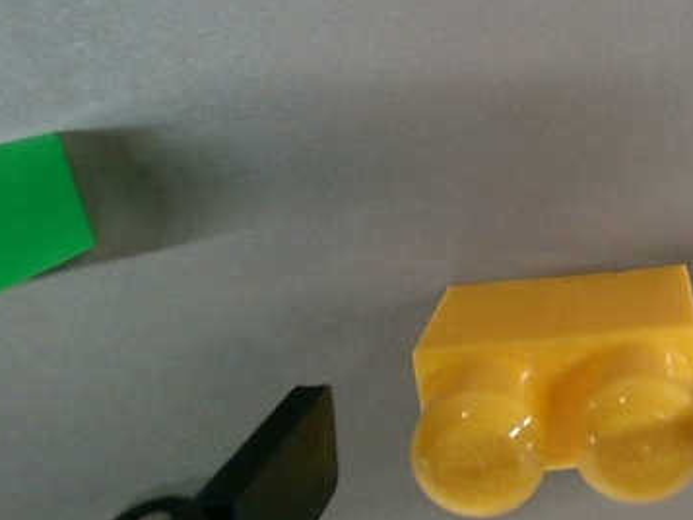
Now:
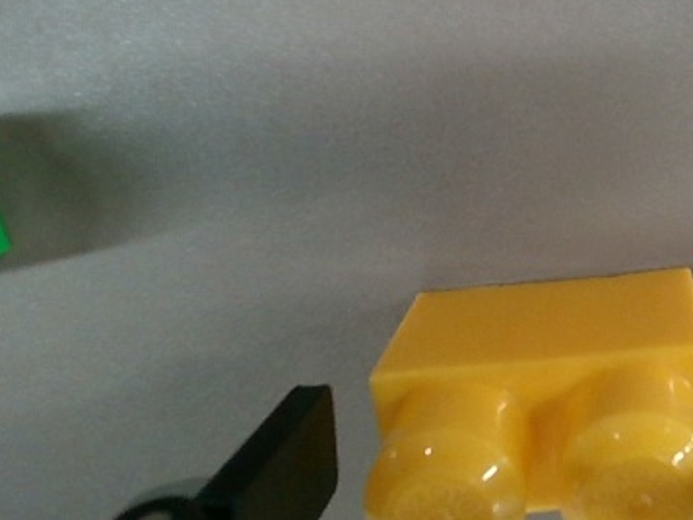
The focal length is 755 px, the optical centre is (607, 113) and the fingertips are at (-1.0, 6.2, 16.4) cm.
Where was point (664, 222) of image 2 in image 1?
[664, 223]
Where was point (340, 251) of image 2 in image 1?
[381, 248]
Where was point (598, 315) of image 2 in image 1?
[606, 302]
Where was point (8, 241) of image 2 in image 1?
[94, 238]
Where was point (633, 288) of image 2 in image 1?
[636, 280]
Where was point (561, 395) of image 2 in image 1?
[575, 367]
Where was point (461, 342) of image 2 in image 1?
[488, 324]
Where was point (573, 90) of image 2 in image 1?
[585, 109]
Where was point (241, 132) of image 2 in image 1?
[297, 145]
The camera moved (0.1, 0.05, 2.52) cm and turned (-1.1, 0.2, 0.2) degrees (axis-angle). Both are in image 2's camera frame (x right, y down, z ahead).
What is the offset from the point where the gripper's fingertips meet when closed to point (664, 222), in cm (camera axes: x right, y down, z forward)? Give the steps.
Same point in image 1: (664, 223)
Lens distortion: small, but the point shifts too little to triangulate reliably
Depth by eye ≈ 16.7 cm
Right of the camera = (x − centre x) × depth / focal length = (664 − 607) × 16.7 / 755 = 1.3 cm
Down from the camera = (y − centre y) × depth / focal length = (222 − 113) × 16.7 / 755 = 2.4 cm
From the fingertips = (right, down, depth) − fingertips = (1.3, 2.4, 16.7) − (-1.0, 6.2, 16.4) = (2.3, -3.8, 0.3) cm
Between the fingers? no
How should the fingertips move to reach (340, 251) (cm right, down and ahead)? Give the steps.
Same point in image 1: (381, 248)
Lens distortion: small
With the camera's turn undone = (381, 248) rotated by (1.1, -0.2, -0.2) degrees = (379, 234)
Shift in x = 379 − 340 = 39 px
Pixels from centre = 379 − 607 = -228 px
Depth = (focal length × move right − pixels from centre × move ahead) / shift = (755 × 0.1 − (-228) × 2.52) / 39 = (75.5 − (-574.56)) / 39 = 650.06 / 39 = 16.7 cm
Right of the camera = (x − centre x) × depth / focal length = (340 − 607) × 16.7 / 755 = -5.9 cm
Down from the camera = (y − centre y) × depth / focal length = (251 − 113) × 16.7 / 755 = 3.1 cm
From the fingertips = (right, down, depth) − fingertips = (-5.9, 3.1, 16.7) − (-1.0, 6.2, 16.4) = (-4.9, -3.1, 0.3) cm
Between the fingers? no
